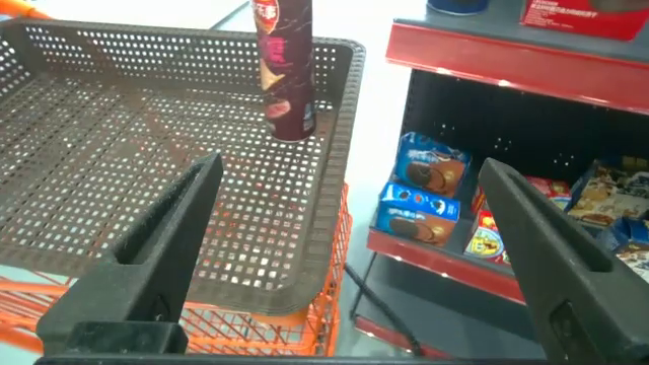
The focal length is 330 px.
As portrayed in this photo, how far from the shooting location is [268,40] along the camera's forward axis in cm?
30.6

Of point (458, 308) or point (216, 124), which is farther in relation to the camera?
point (458, 308)

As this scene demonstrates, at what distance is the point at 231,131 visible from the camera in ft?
1.39

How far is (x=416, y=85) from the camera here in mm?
659

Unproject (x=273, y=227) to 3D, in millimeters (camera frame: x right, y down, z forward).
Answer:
(-53, 40, 331)

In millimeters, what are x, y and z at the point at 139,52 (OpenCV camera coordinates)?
(-270, -197, 471)

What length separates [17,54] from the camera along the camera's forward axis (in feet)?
1.61

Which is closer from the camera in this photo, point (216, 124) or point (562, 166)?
point (216, 124)

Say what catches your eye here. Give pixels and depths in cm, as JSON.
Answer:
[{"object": "grey cart basket", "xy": [101, 152], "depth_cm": 40.5}, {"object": "chip canister", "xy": [286, 70], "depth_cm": 33.0}]

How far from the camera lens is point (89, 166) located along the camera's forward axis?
1.282 ft

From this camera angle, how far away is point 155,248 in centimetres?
8.3

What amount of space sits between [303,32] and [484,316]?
37.80 inches

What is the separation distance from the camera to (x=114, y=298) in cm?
7.0

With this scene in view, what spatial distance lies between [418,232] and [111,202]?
49.3cm

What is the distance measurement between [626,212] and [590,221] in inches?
2.21

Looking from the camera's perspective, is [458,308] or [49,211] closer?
[49,211]

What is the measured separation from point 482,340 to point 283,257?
85.3 centimetres

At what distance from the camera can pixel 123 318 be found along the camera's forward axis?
0.07 metres
